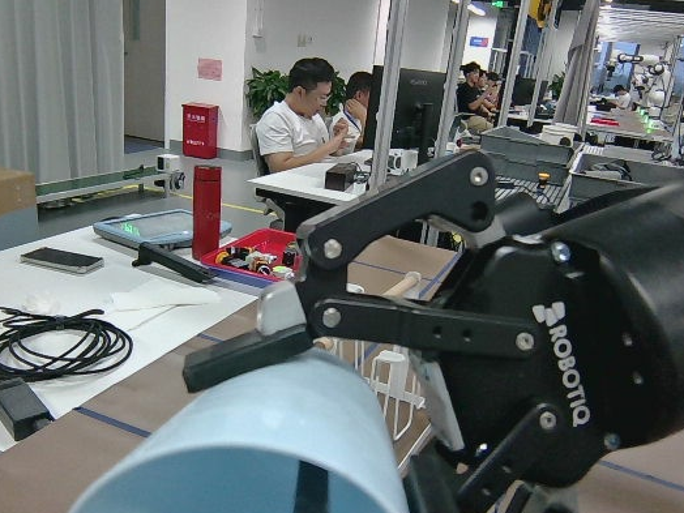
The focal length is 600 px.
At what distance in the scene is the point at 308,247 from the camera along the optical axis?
6.59 inches

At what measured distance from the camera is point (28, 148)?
150.17 inches

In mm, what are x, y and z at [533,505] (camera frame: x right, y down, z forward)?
(62, 82, 196)

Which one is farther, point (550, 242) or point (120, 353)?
point (120, 353)

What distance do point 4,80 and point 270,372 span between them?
161.59 inches

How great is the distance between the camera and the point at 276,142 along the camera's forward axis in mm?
2929

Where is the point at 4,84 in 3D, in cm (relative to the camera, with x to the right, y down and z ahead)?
(-201.2, -102.8, 358.7)

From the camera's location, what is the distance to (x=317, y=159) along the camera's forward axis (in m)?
2.834

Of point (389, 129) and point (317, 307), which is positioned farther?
point (389, 129)

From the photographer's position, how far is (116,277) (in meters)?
1.268

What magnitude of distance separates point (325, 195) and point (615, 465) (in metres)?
1.585

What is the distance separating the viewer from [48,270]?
1257mm

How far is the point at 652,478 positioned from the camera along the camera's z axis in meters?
0.696

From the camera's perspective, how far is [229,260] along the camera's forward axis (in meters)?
1.371

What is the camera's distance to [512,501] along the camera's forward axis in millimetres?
199

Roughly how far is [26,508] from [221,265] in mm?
821

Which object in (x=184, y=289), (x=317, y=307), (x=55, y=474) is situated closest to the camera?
(x=317, y=307)

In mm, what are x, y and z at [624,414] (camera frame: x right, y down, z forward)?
(85, 47, 181)

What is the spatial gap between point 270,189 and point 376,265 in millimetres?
1104

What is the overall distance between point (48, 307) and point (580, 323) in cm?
109.8

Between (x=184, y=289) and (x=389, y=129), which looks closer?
(x=184, y=289)

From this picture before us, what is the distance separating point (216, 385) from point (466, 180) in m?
0.092

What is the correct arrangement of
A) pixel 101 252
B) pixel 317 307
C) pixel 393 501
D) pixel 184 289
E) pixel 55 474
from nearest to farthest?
pixel 393 501 < pixel 317 307 < pixel 55 474 < pixel 184 289 < pixel 101 252
